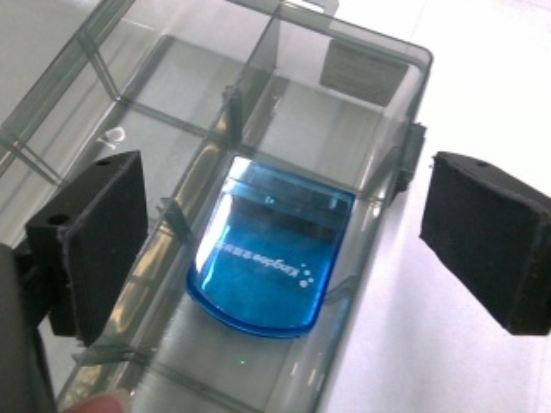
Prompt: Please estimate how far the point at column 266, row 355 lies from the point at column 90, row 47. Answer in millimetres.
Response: Somewhere around 141 millimetres.

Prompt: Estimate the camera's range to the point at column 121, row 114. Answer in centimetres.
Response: It's about 17 centimetres away.

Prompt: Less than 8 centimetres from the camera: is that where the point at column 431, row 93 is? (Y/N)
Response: N

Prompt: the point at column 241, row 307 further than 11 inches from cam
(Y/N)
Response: N

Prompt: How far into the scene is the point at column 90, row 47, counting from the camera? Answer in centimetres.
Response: Somewhere near 15 centimetres.

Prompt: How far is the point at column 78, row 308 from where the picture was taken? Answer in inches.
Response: Roughly 3 inches.

